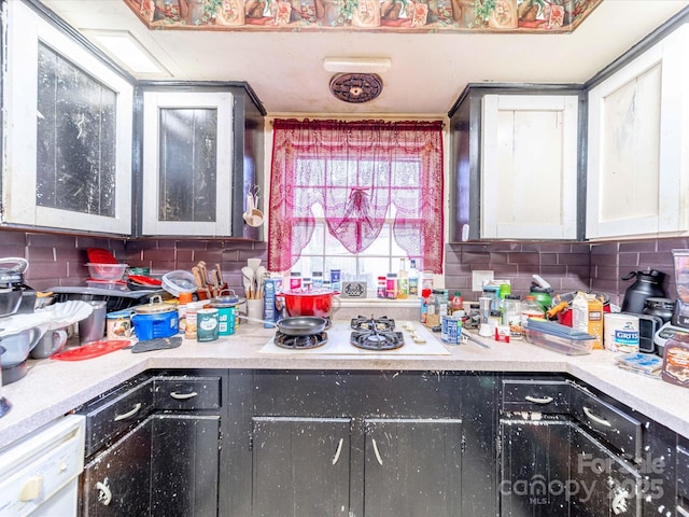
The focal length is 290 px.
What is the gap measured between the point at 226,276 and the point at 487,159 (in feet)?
5.63

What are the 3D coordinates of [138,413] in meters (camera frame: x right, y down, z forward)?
(-0.79, 0.59, 1.10)

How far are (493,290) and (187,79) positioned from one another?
2056mm

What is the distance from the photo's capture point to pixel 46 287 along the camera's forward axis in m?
1.38

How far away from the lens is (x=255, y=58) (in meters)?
1.40

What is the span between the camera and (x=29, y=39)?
104 centimetres

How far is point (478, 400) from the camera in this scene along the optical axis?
3.84 feet

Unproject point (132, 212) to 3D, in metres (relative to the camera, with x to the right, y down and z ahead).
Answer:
(-1.17, -0.25, 1.59)

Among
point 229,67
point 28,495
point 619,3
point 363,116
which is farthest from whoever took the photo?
point 363,116

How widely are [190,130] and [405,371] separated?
5.44 ft

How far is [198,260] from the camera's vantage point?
1.89 meters

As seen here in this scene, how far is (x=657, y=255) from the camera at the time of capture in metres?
1.42

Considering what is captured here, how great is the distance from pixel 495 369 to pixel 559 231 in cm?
89

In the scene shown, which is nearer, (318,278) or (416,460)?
(416,460)

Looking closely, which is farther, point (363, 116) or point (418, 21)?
point (363, 116)

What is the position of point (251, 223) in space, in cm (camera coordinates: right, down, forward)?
(-56, -21, 173)

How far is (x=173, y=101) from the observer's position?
1.58 m

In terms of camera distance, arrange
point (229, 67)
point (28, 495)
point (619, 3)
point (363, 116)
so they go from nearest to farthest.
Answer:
point (28, 495) → point (619, 3) → point (229, 67) → point (363, 116)

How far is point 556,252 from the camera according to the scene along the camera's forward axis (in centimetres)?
184

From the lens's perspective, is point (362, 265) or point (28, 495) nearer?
point (28, 495)

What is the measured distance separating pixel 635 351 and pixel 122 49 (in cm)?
269

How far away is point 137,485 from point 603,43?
8.57 feet

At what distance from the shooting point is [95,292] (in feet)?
4.44
